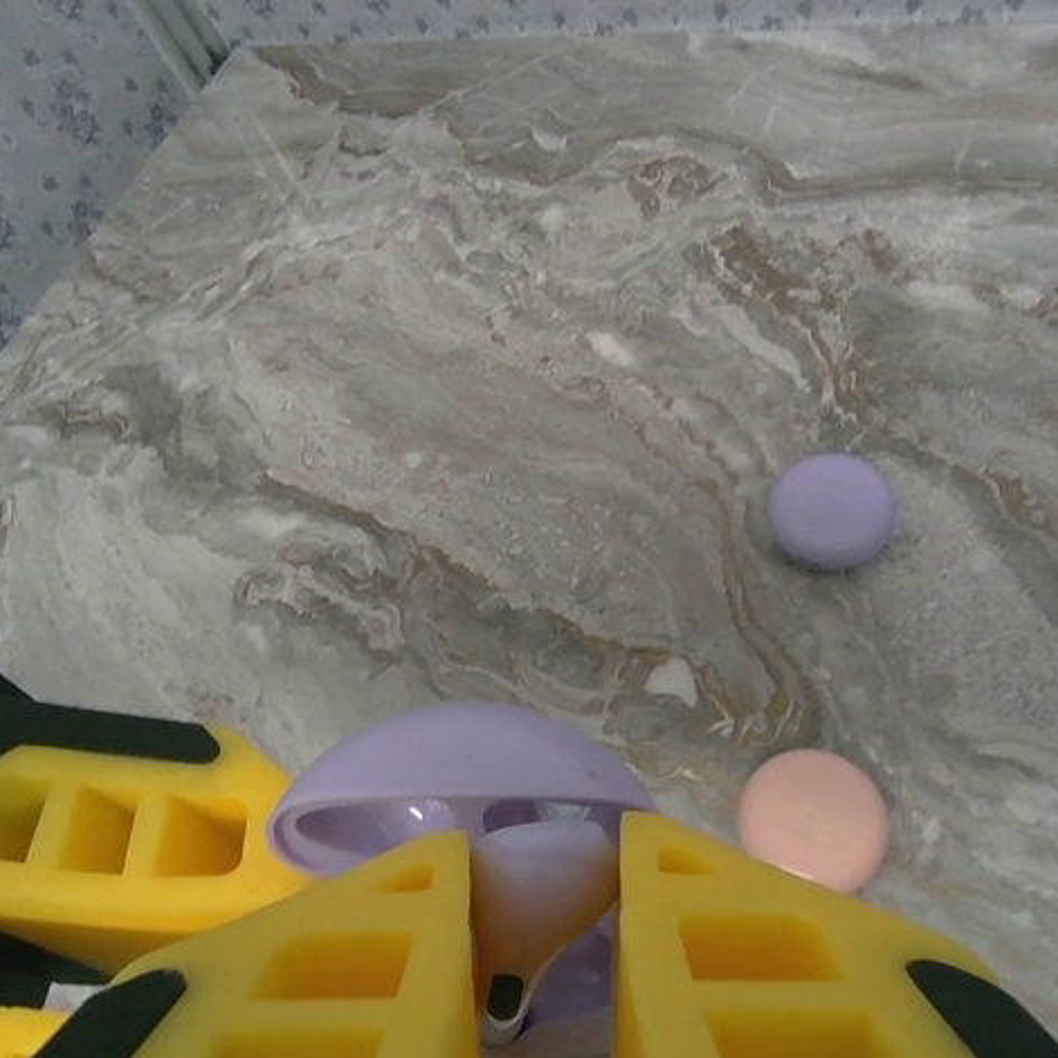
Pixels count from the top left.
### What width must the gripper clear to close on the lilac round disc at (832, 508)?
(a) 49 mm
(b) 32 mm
a

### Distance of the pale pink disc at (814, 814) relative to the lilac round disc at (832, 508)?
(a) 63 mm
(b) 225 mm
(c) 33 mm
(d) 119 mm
d

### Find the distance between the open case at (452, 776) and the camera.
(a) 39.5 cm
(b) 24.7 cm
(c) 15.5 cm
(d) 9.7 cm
d

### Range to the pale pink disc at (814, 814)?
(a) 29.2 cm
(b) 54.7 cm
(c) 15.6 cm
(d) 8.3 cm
a

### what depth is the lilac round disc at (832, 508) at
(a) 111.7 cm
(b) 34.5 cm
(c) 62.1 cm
b

